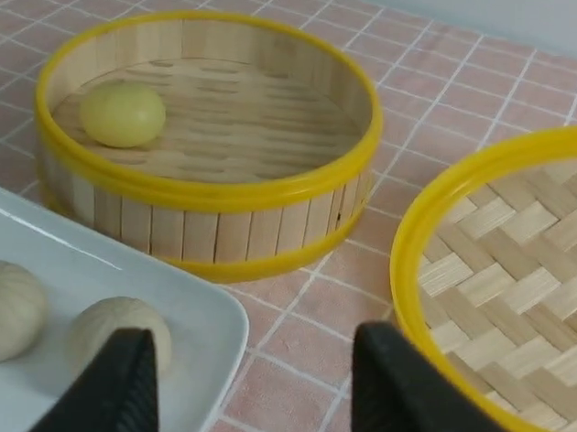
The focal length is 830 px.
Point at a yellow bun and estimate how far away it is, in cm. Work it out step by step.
Location: (123, 110)
Endpoints: (80, 114), (165, 114)
Span in the image = 165 - 80 = 85 px
Real span ~ 5.4 cm
Depth = focal length * real span / span in the image = 830 * 5.4 / 85 = 52.7 cm
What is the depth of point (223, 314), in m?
0.432
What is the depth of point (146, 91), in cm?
53.5
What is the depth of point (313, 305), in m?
0.473
